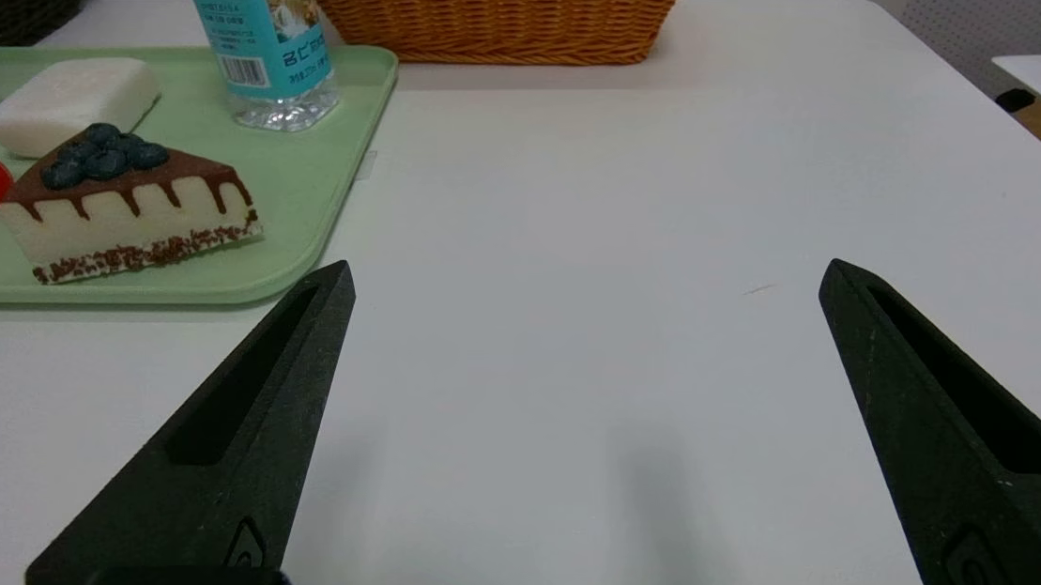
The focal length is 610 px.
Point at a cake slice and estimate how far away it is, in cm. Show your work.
Pixel: (120, 205)
Edges: (12, 231), (224, 164)
Size in pixels = √((224 − 12)² + (231 − 164)²) = 222 px
Actual size ≈ 8.9 cm
Distance from the camera = focal length × actual size ÷ size in pixels = 610 × 8.9 ÷ 222 = 24.5 cm
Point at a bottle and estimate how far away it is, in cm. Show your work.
Pixel: (253, 0)
Edges: (216, 55), (324, 18)
Size in pixels = √((324 − 216)² + (55 − 18)²) = 114 px
Actual size ≈ 6.5 cm
Distance from the camera = focal length × actual size ÷ size in pixels = 610 × 6.5 ÷ 114 = 34.8 cm
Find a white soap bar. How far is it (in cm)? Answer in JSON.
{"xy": [87, 89], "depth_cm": 35.3}
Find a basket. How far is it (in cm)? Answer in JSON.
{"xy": [550, 14], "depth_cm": 40.8}
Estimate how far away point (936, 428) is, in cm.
8.7
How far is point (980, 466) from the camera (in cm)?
7.8
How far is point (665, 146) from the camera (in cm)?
36.3
